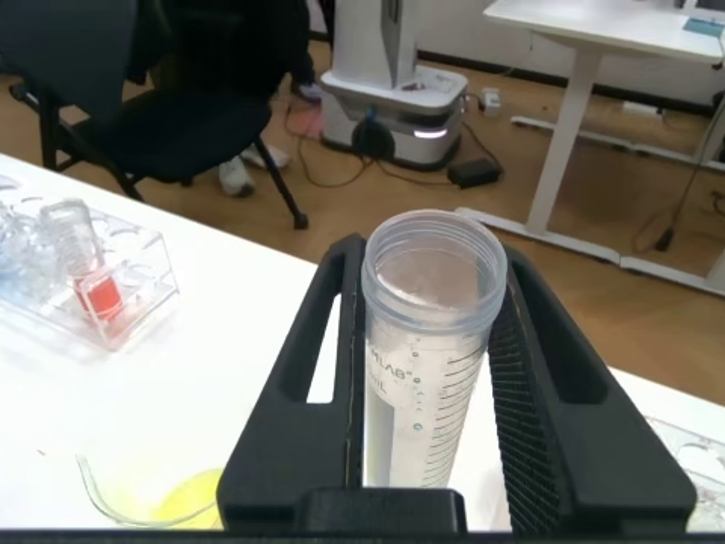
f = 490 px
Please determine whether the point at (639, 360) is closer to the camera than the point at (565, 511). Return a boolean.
False

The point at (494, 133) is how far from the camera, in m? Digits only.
2.36

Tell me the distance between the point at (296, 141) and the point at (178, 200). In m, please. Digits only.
0.63

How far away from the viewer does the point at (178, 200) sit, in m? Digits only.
1.87

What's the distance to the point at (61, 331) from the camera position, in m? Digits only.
0.43

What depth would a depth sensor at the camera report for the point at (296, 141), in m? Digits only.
2.24

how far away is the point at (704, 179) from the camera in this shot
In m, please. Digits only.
2.10

